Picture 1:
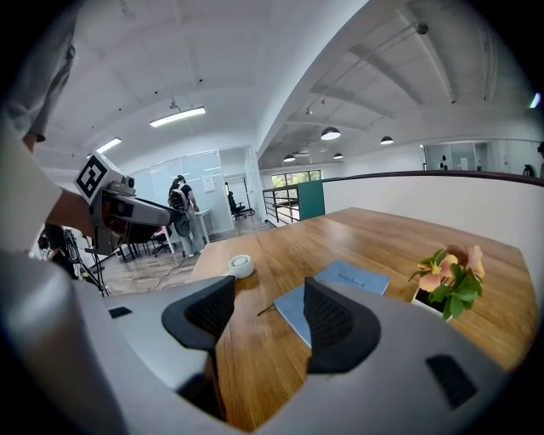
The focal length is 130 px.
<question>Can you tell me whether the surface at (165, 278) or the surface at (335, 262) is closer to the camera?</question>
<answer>the surface at (335, 262)</answer>
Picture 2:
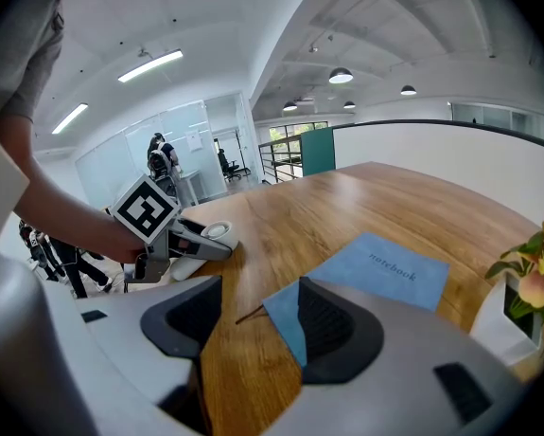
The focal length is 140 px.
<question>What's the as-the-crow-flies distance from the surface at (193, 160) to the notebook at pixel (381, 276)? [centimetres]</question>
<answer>380.9 centimeters</answer>
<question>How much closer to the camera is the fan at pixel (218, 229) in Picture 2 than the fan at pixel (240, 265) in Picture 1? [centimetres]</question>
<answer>6.6 centimeters</answer>
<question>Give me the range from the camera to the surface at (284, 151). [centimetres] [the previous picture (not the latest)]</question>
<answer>566.5 centimeters</answer>
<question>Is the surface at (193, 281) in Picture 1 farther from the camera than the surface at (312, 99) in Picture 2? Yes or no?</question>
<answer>no</answer>
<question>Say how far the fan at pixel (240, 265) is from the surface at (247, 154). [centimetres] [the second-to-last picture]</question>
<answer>415.6 centimeters</answer>
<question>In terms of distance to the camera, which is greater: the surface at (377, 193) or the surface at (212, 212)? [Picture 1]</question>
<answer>the surface at (212, 212)</answer>
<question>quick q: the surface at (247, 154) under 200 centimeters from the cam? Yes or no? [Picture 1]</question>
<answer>no</answer>
